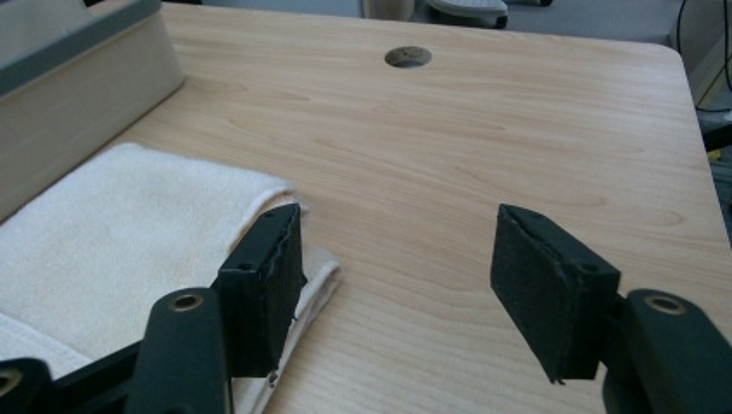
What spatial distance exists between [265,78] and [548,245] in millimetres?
366

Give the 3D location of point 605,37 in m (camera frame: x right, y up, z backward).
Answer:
(1.010, 0.715, -1.568)

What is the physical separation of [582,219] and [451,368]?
126mm

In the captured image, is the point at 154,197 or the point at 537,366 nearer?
the point at 537,366

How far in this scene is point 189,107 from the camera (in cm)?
35.9

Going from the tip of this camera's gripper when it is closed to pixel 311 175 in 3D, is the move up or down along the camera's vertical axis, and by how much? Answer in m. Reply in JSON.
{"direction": "up", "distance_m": 0.030}

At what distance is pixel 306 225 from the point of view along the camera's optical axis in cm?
24.0

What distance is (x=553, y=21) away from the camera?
171.4 centimetres

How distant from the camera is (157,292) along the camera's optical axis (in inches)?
6.77

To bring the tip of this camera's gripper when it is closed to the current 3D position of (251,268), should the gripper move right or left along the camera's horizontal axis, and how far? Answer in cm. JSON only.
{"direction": "left", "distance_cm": 3.0}

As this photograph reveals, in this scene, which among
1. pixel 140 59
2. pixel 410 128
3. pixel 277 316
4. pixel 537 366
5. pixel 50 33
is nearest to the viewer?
pixel 277 316

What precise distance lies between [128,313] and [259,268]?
132 millimetres

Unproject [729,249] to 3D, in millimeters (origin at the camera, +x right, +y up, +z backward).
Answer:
(202, -24, -207)

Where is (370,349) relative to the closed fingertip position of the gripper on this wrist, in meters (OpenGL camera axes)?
(-0.006, -0.064, -0.073)

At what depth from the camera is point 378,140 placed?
0.983 ft

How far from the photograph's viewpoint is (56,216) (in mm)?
190

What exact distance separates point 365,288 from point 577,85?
269 mm

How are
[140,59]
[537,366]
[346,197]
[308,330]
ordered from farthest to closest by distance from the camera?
[140,59] > [346,197] > [308,330] > [537,366]

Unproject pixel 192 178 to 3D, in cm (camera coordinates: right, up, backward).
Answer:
(-9.0, 1.5, -19.4)

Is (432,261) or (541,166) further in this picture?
(541,166)

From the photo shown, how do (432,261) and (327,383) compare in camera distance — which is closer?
(327,383)

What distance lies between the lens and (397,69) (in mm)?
375

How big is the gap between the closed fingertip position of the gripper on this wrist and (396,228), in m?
0.125

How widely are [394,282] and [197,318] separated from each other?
6.16 inches

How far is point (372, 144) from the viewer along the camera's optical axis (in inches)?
11.69

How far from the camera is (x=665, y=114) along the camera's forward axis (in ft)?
0.956

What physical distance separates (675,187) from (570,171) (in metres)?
0.063
